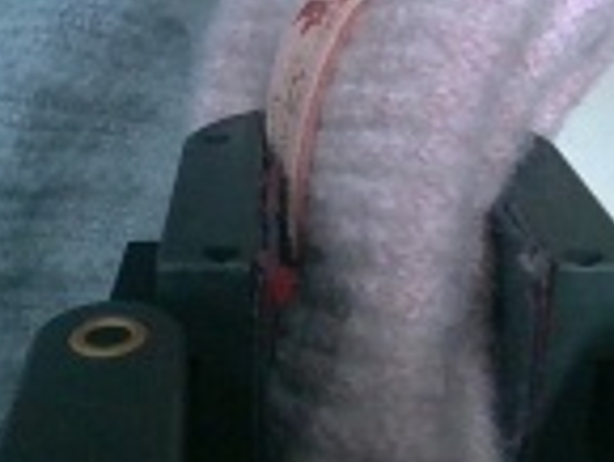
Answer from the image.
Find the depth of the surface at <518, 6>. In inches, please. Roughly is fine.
3 in.
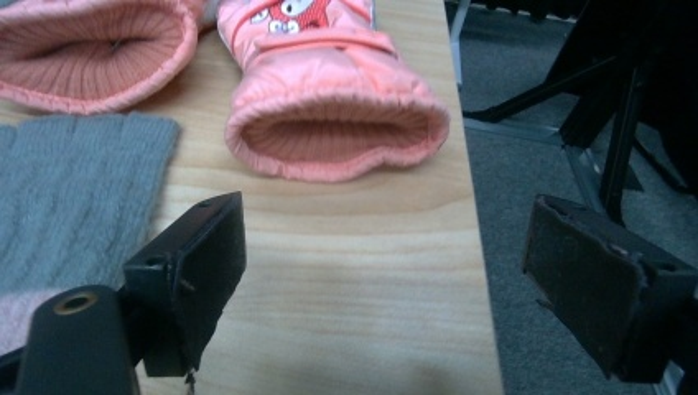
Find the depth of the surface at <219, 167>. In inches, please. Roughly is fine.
7 in.
